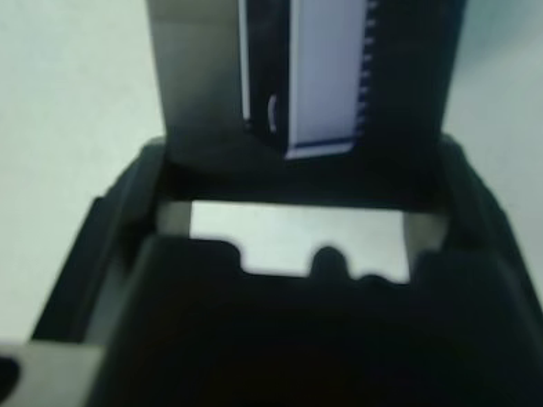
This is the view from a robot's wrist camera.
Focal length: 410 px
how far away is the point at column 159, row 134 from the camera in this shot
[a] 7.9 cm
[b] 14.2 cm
b
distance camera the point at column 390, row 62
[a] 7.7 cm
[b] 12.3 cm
a
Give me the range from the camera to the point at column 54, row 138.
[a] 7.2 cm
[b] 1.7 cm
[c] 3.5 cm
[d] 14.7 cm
d
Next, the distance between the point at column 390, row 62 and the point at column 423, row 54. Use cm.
0.6 cm
